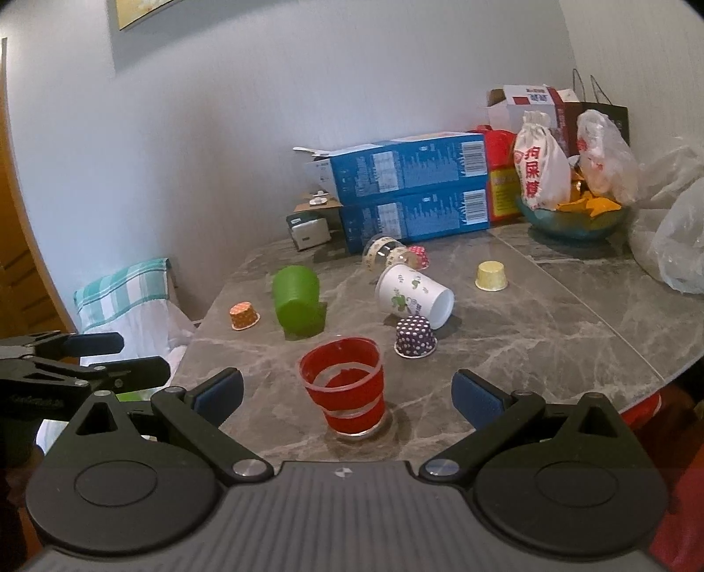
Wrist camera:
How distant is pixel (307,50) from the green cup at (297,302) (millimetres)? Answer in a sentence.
The distance is about 702 millimetres.
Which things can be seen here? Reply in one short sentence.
There are paper and plastic cups, small patterned baking cups, blue boxes, a bowl, plastic bags and a gripper.
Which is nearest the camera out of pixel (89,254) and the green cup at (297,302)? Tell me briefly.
The green cup at (297,302), it seems.
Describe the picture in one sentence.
A gripper faces a grey marbled table scattered with colourful cups, with boxes and bags stacked towards the back near a pale wall.
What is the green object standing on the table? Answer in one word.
Cup
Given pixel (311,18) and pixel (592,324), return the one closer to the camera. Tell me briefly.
Pixel (592,324).
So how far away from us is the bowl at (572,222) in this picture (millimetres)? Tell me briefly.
Depth: 446 millimetres.
